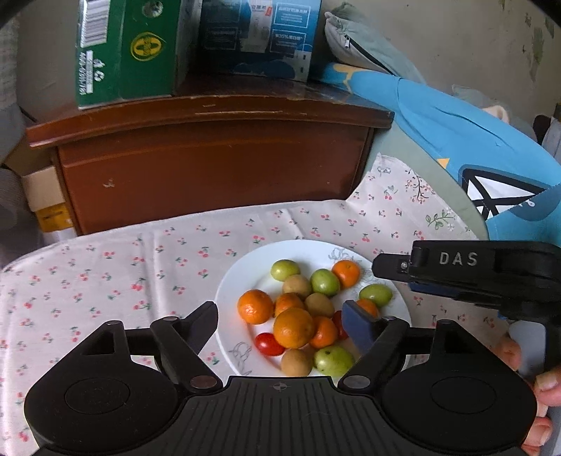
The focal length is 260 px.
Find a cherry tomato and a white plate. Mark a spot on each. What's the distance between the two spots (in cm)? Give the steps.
Cherry tomato: pixel (268, 344), depth ≈ 21.1 cm
White plate: pixel (245, 266), depth ≈ 28.0 cm
Offset across the image ≈ 6.7 cm
Depth offset = 28.0 − 21.1 = 6.9 cm
Total distance = √(offset across the image² + depth offset²) = √(6.7² + 6.9²) = 9.6 cm
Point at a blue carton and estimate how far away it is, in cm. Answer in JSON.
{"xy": [259, 35], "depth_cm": 38.7}
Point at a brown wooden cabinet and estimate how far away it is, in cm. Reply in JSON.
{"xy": [210, 164], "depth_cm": 30.8}
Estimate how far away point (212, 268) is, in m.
0.288
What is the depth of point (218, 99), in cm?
24.3
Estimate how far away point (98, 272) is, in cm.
25.2
